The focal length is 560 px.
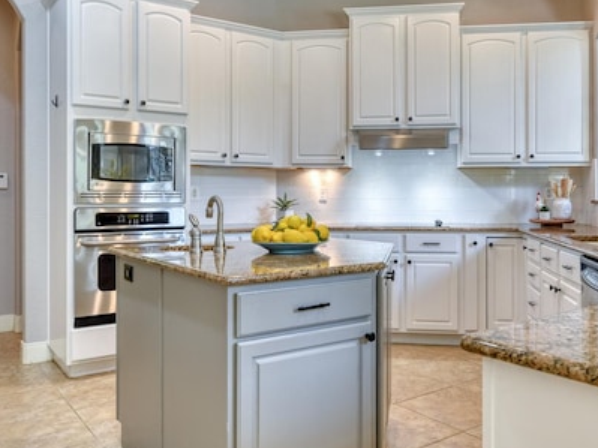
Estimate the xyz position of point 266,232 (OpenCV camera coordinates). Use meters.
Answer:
(-0.13, 0.03, 2.30)

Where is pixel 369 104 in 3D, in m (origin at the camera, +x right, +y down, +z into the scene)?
(0.56, -0.95, 4.36)

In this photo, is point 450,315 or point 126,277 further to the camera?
point 450,315

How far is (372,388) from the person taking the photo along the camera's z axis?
207 centimetres

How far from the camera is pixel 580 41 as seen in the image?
416cm

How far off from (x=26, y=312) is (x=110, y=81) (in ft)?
5.36

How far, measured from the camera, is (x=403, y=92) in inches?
170

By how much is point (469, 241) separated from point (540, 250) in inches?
23.6

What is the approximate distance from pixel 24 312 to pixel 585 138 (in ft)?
13.9

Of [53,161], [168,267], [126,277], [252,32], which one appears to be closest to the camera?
[168,267]

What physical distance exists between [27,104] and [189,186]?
1.19 m

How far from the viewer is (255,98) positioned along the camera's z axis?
4.50 meters

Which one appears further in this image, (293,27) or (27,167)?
(293,27)

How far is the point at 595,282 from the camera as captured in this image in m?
2.56

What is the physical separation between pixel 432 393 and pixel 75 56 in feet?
9.63

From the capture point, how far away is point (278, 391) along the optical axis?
1847 millimetres

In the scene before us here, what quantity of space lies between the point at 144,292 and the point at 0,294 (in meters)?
3.00

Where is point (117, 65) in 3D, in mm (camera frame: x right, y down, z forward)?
(-1166, -1026, 3609)

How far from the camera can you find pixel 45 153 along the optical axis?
12.6 feet

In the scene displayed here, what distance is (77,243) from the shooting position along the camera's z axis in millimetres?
3526

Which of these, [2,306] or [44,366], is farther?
[2,306]

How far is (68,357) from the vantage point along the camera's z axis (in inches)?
139

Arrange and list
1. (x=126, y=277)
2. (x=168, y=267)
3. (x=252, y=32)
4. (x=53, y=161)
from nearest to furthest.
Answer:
(x=168, y=267) < (x=126, y=277) < (x=53, y=161) < (x=252, y=32)
